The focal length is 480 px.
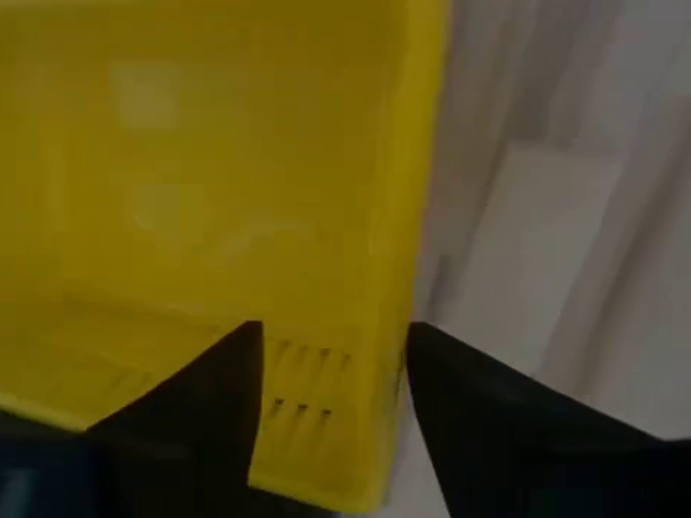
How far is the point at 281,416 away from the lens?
0.483 ft

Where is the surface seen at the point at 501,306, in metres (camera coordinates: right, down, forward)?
(0.067, 0.021, 0.212)

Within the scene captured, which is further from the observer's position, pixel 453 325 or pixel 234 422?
pixel 453 325

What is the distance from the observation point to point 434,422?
0.092m

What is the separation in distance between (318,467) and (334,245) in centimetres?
8.1

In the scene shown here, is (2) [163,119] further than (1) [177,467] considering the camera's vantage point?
Yes

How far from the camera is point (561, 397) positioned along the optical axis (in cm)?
7.4

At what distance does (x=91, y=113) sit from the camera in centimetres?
18.2

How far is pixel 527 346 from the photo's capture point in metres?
0.216

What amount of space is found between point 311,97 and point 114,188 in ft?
0.296

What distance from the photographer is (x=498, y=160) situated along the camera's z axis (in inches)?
7.61

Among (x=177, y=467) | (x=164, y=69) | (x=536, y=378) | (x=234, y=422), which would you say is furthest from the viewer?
(x=536, y=378)

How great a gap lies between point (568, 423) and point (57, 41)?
20.9 centimetres

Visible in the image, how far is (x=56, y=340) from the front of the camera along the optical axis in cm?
16.4

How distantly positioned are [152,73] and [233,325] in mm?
103

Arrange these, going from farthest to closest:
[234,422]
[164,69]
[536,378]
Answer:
[536,378] → [164,69] → [234,422]

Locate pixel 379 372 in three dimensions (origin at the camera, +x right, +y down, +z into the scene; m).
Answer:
(0.008, 0.028, 0.118)

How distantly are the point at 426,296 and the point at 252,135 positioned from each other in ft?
0.342

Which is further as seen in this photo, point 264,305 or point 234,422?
point 264,305

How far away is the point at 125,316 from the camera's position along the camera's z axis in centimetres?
18.9

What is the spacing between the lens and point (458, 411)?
82 millimetres

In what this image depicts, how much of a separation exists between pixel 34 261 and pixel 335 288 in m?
0.124

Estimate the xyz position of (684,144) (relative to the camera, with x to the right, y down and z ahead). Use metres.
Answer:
(0.119, -0.041, 0.179)
